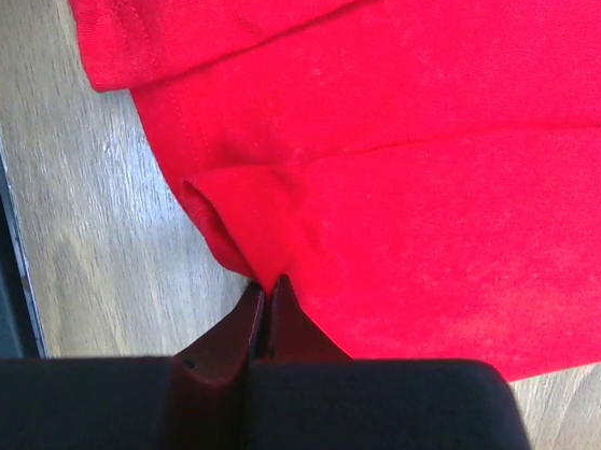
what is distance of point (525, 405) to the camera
~20.7 cm.
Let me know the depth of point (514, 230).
~16.8 cm.
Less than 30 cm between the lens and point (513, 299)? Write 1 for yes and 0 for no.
1
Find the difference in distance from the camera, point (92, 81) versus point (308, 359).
~5.7 cm.
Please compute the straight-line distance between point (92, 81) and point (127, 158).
~3.0 cm.
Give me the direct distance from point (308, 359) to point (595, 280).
~15.8 cm.
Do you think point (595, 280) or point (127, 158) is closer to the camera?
Point (127, 158).
